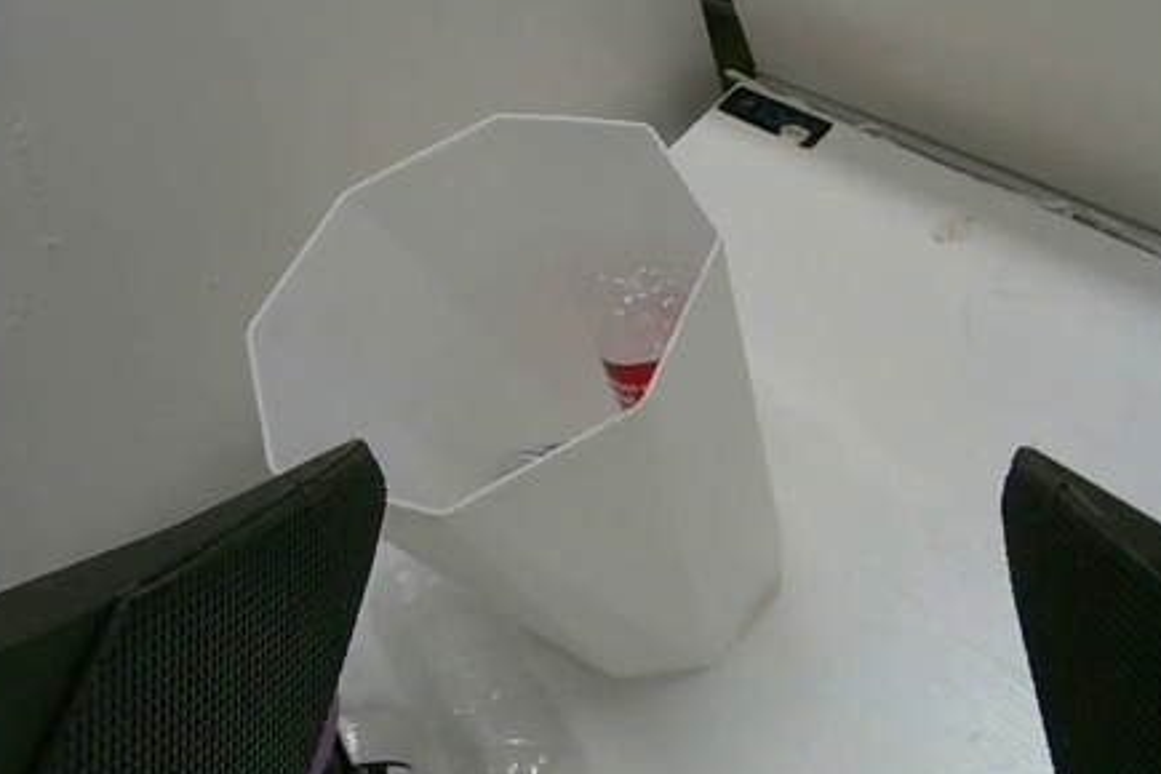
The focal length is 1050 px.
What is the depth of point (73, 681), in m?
0.082
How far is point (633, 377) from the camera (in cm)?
53.8
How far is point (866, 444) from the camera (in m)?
0.696
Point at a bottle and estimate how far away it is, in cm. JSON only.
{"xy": [508, 748], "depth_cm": 63.2}
